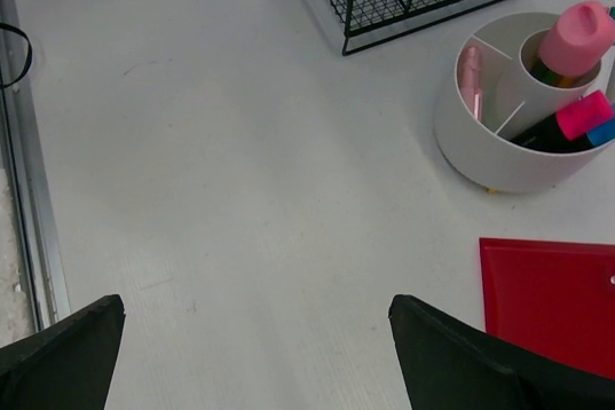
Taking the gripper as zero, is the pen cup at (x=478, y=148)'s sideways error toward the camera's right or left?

Right.

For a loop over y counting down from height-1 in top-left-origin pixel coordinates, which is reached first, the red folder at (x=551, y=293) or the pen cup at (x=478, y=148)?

The red folder.

